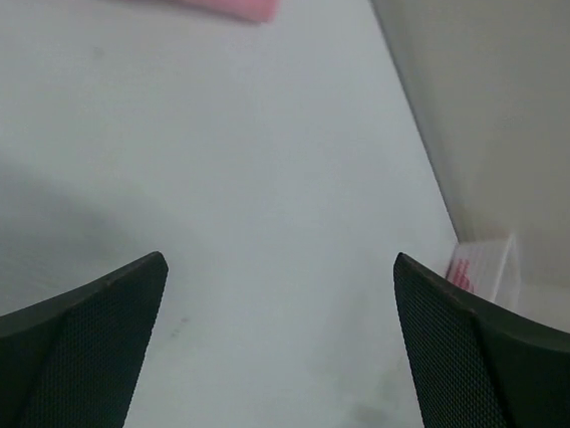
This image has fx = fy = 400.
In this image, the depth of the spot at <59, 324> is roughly 8.3 cm.
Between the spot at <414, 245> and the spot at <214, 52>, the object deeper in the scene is the spot at <414, 245>.
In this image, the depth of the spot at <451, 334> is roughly 9.2 cm.
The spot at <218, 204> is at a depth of 31.8 cm.
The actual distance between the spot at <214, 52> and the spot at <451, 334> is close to 26.7 cm.
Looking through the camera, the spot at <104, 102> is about 23.9 cm away.
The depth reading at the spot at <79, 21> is 22.2 cm.
